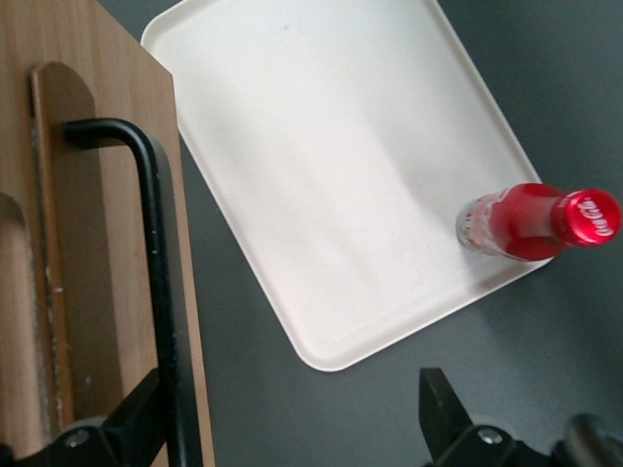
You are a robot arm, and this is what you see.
Question: distance camera the spot at pixel (416, 14)
In centimeters, please.
Answer: Its depth is about 39.1 centimeters.

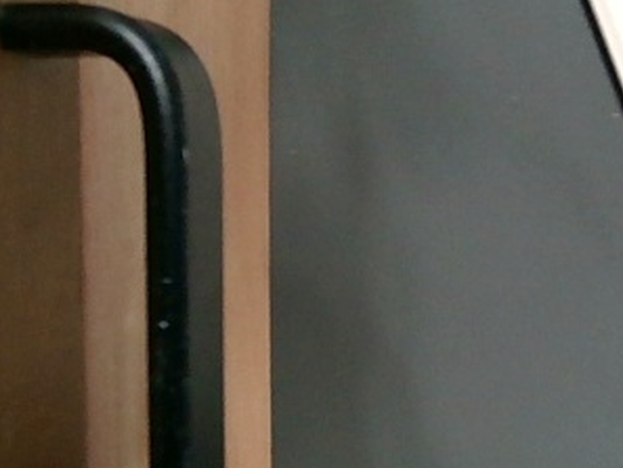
Question: distance camera the spot at pixel (485, 177)
In centimeters, please.
Answer: Its depth is about 38.0 centimeters.

